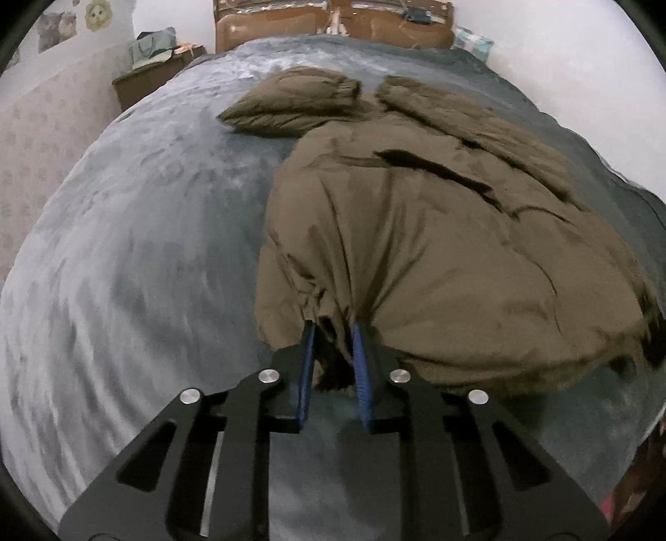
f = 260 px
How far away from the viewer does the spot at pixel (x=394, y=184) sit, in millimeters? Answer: Somewhere near 178 mm.
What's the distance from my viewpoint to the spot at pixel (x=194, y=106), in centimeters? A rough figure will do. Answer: Somewhere near 46 cm.
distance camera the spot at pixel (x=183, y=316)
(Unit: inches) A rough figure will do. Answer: Roughly 7 in.
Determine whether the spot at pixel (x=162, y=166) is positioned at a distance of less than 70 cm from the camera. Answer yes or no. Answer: Yes.
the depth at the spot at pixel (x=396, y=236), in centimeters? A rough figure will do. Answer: I'd say 15 cm.
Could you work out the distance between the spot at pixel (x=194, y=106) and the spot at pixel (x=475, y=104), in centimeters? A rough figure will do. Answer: I get 66 cm.
